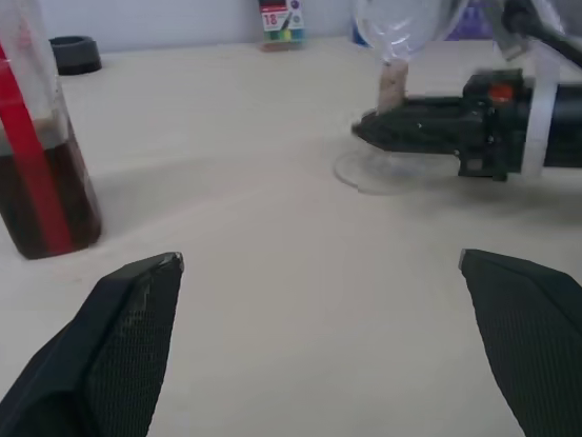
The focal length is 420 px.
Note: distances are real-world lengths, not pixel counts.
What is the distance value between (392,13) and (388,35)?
11mm

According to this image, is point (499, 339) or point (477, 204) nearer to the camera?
point (499, 339)

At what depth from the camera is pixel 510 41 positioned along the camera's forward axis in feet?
0.708

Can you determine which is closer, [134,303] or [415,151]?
[134,303]

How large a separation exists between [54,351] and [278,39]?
0.620 metres

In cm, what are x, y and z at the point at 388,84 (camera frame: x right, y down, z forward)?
(6.2, -8.4, 26.3)

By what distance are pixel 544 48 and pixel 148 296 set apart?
22.3 centimetres

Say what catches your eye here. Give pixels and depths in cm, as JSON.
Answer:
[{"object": "bottle", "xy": [27, 132], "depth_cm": 19.2}]

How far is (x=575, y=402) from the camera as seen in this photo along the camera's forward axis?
0.208ft

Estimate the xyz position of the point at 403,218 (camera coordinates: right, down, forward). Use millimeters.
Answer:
(67, 0, 248)

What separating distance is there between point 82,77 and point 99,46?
0.403ft

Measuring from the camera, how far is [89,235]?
0.755 ft

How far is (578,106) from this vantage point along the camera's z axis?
0.215m

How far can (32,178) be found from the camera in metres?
0.202

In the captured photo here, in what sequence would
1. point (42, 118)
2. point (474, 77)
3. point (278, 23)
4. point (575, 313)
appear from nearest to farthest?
point (575, 313), point (42, 118), point (474, 77), point (278, 23)

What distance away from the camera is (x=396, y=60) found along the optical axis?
9.60 inches

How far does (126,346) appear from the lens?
69mm

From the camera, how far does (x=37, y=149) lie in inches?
7.75
